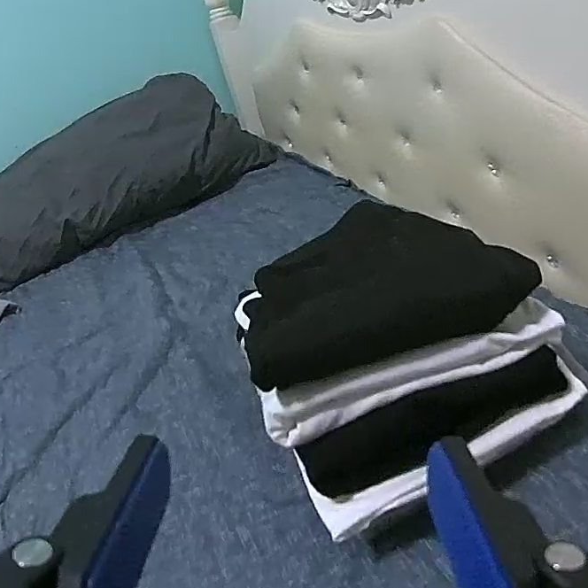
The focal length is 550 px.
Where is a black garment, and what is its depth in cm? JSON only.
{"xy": [386, 282], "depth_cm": 39.2}
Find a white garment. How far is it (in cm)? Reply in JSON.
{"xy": [307, 411], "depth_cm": 38.9}
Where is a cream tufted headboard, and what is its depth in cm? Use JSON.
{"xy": [435, 31], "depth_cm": 63.0}
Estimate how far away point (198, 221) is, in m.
1.144
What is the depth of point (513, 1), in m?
0.496
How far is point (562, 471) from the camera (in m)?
0.436
